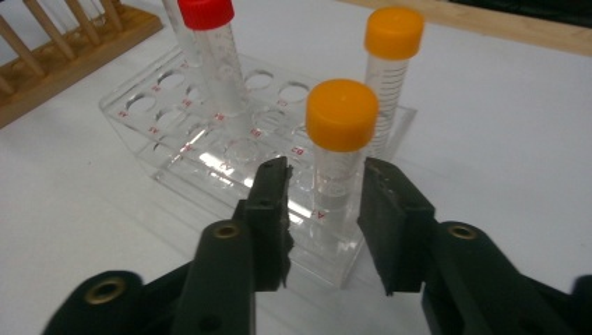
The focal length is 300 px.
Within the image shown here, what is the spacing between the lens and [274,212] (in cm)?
7.4

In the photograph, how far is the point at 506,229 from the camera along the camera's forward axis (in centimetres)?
18.4

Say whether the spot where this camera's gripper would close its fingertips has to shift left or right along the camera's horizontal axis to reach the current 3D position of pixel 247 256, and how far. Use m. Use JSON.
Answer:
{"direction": "left", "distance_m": 0.019}

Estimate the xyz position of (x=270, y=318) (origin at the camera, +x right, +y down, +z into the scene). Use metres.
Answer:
(-0.014, 0.082, 0.162)

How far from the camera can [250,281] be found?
5.6 cm

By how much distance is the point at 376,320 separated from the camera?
15.9 cm

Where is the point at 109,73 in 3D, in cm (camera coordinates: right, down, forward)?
(-19.1, -9.6, 31.0)

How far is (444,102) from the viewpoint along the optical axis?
0.25 metres

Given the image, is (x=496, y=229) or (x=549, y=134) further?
(x=549, y=134)

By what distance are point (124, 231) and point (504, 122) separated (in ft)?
0.95

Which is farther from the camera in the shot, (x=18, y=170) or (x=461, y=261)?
(x=18, y=170)

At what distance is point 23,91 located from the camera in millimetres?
274

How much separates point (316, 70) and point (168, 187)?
17.1 cm

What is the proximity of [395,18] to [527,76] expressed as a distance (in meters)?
0.23

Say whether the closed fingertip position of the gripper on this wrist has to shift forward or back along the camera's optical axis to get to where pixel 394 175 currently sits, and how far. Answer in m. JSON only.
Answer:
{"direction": "back", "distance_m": 0.023}

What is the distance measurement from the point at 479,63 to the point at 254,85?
22.9 cm

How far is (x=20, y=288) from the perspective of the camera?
181 mm

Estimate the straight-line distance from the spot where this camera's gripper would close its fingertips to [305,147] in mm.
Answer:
36

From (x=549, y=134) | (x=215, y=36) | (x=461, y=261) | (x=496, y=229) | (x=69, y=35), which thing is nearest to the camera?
(x=461, y=261)

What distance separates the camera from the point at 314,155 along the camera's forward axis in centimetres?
10.0

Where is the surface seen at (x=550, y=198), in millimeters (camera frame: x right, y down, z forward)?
(165, 21, 195)

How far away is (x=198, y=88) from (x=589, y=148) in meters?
0.27

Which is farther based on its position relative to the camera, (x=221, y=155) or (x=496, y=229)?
(x=496, y=229)

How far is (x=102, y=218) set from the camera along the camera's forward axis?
20.7cm

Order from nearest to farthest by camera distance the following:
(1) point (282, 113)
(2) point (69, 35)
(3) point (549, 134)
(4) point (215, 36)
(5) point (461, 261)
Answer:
(5) point (461, 261), (4) point (215, 36), (1) point (282, 113), (3) point (549, 134), (2) point (69, 35)

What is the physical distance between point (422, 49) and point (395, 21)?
0.22 meters

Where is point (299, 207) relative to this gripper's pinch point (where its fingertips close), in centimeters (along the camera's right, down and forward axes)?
(-0.7, 1.0, 1.3)
